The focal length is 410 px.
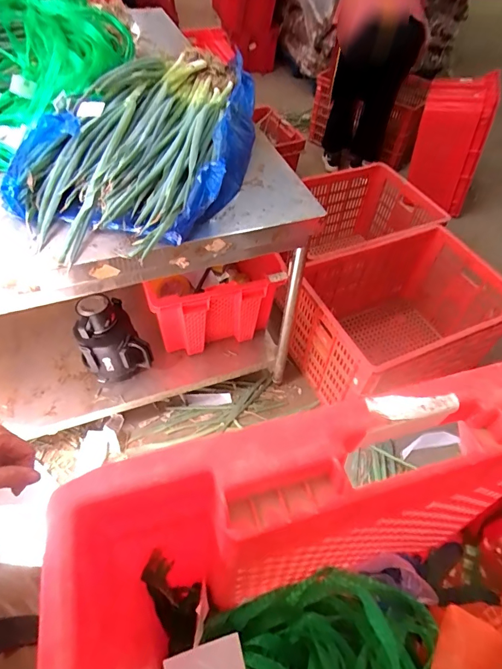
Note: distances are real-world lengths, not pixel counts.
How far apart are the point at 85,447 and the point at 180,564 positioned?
51.94 inches

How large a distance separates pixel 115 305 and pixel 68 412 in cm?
39.6

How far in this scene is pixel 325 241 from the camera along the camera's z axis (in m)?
2.450

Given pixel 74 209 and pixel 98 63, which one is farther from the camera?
pixel 98 63

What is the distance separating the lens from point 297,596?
35.0 centimetres

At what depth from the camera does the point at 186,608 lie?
379mm

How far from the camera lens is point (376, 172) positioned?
210.7cm

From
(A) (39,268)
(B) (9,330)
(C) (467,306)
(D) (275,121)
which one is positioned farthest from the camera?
(D) (275,121)

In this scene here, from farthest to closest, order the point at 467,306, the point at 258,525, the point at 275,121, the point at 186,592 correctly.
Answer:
the point at 275,121 → the point at 467,306 → the point at 186,592 → the point at 258,525

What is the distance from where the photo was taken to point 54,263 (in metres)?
0.794

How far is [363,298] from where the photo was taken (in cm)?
216.1

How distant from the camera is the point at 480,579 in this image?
482mm

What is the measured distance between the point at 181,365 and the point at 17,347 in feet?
1.989

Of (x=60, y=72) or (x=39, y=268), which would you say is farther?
(x=60, y=72)

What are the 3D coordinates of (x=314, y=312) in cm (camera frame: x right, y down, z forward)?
(22.9, -7.8, 147.3)

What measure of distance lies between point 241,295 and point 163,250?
18.49 inches

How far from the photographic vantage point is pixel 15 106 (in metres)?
1.013

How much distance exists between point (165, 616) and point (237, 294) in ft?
3.315

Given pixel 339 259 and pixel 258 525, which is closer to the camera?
pixel 258 525

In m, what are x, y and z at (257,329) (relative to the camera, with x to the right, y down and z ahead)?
(0.026, -0.020, 1.564)

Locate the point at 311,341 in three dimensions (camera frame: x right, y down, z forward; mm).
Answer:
(239, 29, 1595)

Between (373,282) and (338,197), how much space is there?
49.2 cm

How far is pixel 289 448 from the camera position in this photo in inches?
9.06
